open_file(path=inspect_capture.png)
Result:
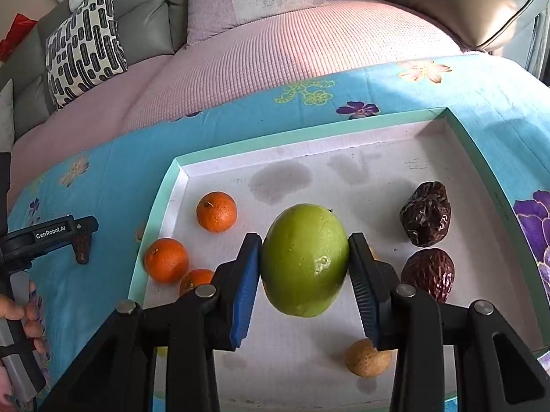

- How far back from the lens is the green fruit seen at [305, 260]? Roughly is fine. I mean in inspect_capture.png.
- 4 inches.
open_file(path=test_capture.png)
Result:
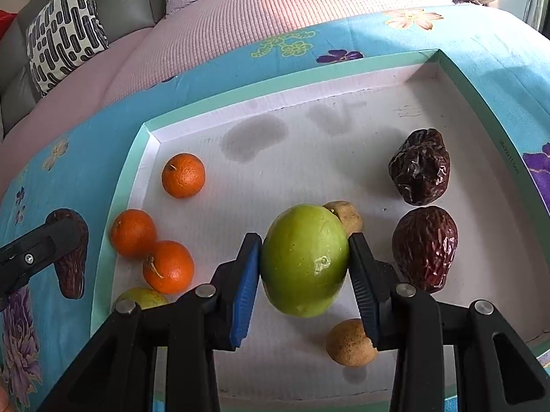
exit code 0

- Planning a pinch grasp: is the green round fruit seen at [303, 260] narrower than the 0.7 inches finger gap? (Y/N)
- N.
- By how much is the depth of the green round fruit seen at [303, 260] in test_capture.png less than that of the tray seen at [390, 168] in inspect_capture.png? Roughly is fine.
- 5 inches.
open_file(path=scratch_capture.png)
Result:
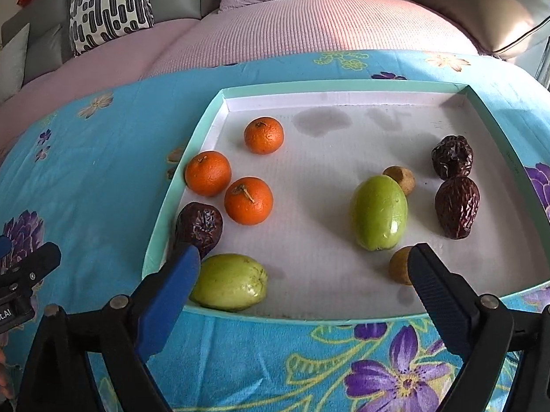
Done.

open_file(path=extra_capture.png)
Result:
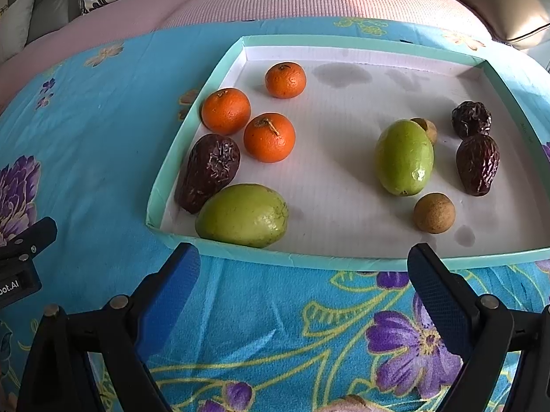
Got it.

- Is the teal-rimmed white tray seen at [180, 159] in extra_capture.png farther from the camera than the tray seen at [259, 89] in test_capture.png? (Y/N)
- N.
